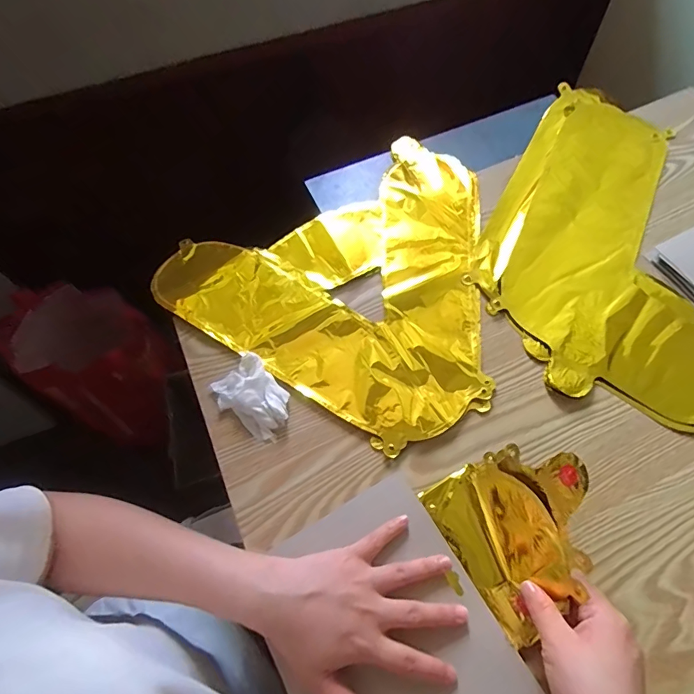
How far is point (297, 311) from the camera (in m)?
0.511
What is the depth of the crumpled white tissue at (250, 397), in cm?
43.6
